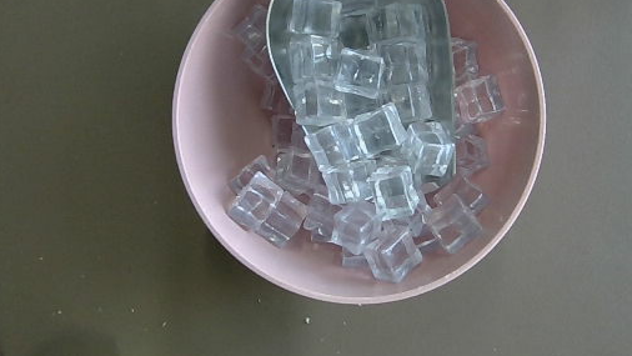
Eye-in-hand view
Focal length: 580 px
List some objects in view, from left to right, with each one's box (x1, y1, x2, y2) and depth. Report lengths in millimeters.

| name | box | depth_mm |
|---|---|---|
| clear ice cube | [305, 121, 363, 171] | 317 |
| clear ice cube | [322, 160, 376, 204] | 318 |
| clear ice cube | [331, 201, 381, 255] | 323 |
| clear ice cube | [335, 47, 385, 99] | 314 |
| clear ice cube | [352, 102, 407, 157] | 312 |
| clear ice cube | [363, 225, 422, 282] | 320 |
| clear ice cube | [370, 166, 421, 220] | 314 |
| clear ice cube | [378, 40, 428, 85] | 319 |
| clear ice cube | [387, 82, 432, 124] | 320 |
| clear ice cube | [402, 121, 456, 176] | 312 |
| clear ice cube | [427, 195, 485, 255] | 325 |
| clear ice cube | [451, 37, 480, 85] | 356 |
| clear ice cube | [455, 75, 505, 122] | 352 |

